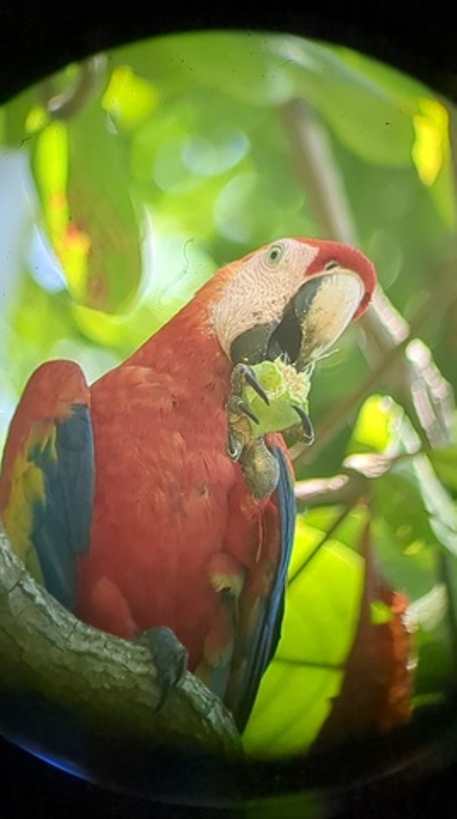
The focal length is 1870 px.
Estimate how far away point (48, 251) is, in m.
1.50
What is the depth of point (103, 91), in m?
1.53
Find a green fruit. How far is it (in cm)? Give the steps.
Pixel: (278, 396)
Endpoints: (261, 434), (290, 365)
Apparent span = sqrt((290 - 261)^2 + (434 - 365)^2) = 75 px
Real span: about 5.9 cm
Depth = focal length * real span / apparent span = 1870 * 5.9 / 75 = 147.1 cm
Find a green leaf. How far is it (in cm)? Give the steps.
Pixel: (307, 642)
Endpoints: (277, 755), (333, 511)
Apparent span = sqrt((333 - 277)^2 + (755 - 511)^2) = 250 px
Real span: about 20.2 cm
Depth = focal length * real span / apparent span = 1870 * 20.2 / 250 = 151.1 cm
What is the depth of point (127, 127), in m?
1.53
